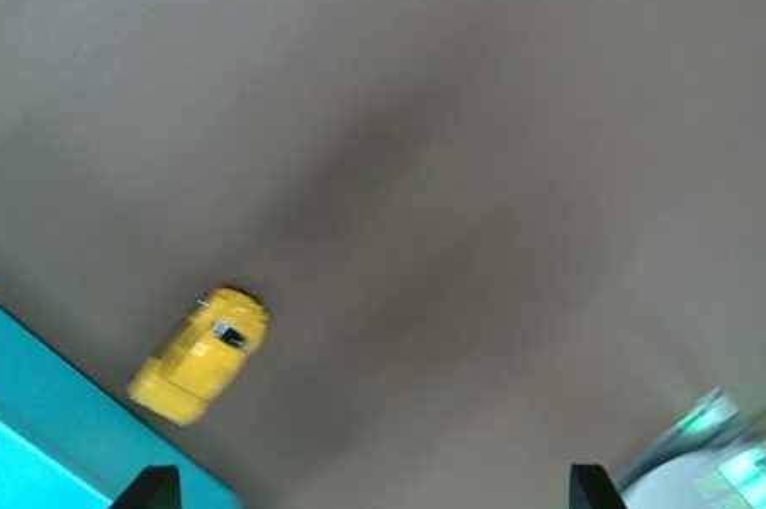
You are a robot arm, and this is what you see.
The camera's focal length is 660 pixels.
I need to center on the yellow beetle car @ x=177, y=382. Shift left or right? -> left
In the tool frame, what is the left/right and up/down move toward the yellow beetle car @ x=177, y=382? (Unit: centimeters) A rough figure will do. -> left by 13, down by 5
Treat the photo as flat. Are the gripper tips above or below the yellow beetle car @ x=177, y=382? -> below
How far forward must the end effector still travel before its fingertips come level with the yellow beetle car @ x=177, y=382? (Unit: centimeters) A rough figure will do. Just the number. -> 21
